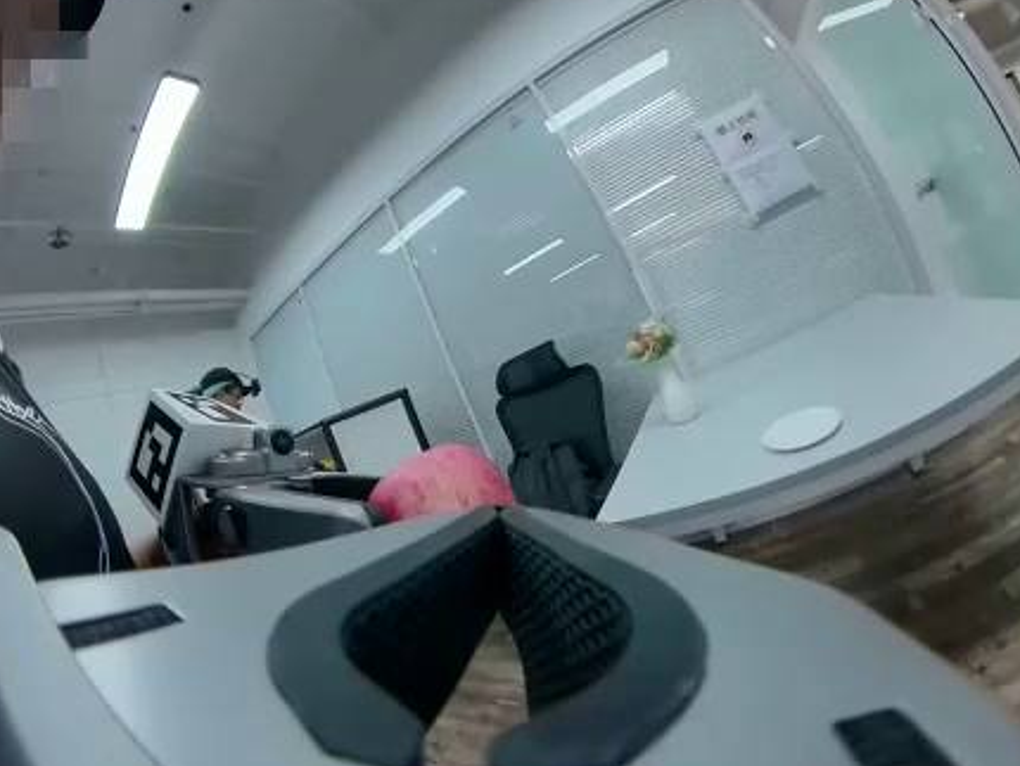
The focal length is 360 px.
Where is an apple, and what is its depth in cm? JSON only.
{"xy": [444, 484], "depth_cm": 15.3}
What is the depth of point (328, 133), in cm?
236.9
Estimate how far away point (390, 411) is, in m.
1.556
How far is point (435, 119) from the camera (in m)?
1.933
